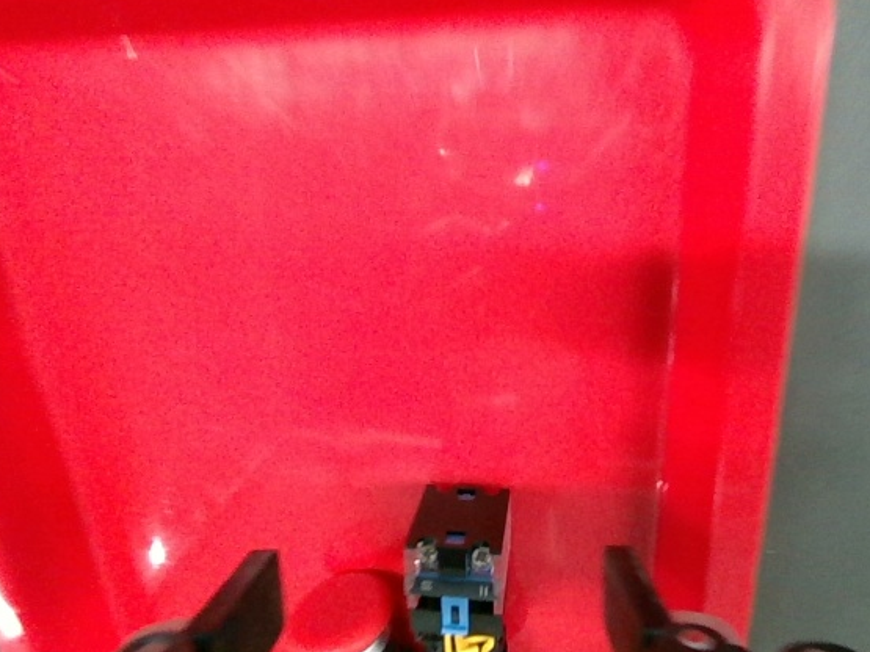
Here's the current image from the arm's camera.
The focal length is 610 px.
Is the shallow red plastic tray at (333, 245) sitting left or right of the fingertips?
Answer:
Left
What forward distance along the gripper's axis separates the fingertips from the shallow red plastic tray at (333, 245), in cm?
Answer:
3.1cm
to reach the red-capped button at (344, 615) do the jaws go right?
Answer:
Nope
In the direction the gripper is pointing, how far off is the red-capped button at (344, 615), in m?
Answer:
0.047m
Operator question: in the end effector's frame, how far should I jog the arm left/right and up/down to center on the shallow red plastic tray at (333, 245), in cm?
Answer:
3.6cm to the left; 9.6cm up
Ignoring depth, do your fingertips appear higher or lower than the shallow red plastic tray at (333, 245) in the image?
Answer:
Lower
